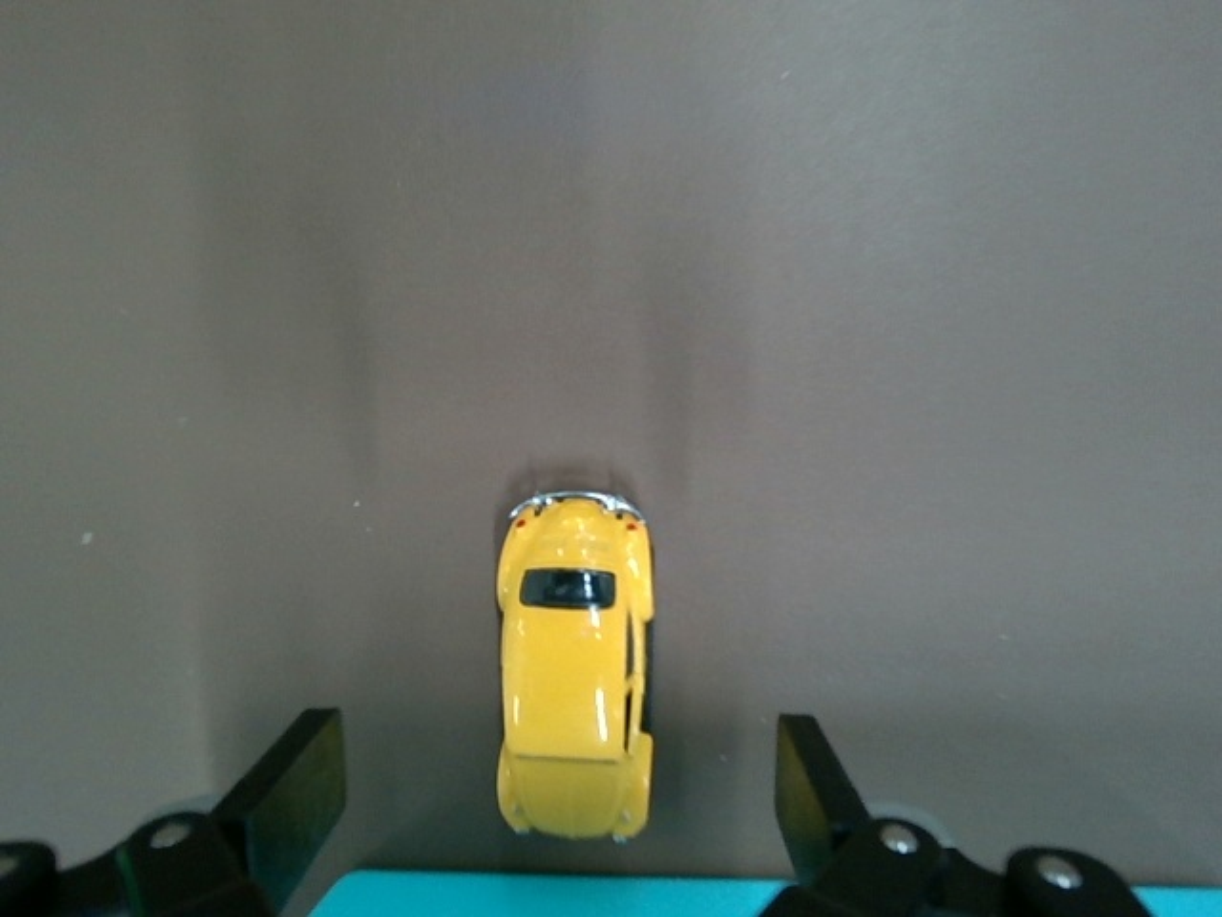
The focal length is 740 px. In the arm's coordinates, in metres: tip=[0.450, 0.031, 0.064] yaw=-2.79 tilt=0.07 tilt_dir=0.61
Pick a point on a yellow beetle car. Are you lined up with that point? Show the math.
Yellow beetle car: pixel (575, 572)
Where the gripper would land: (580, 677)
Offset right in the image ≈ -0.001 m
Offset up in the image ≈ 0.026 m
Image right, in the arm's axes = (cos(yaw), sin(yaw)) = (cos(-2.79), sin(-2.79)) = (-0.939, -0.344)
Image up, in the arm's axes = (-sin(yaw), cos(yaw)) = (0.344, -0.939)
Move = offset right · image right + offset up · image up = -0.001 · (-0.939, -0.344) + 0.026 · (0.344, -0.939) = (0.010, -0.024) m
Target = tip + move = (0.450, 0.031) + (0.010, -0.024) = (0.460, 0.007) m
Length of the move = √(0.010² + (-0.024)²) = 0.026 m
Lined up (within 0.02 m)? 0.026 ≥ 0.02, so no
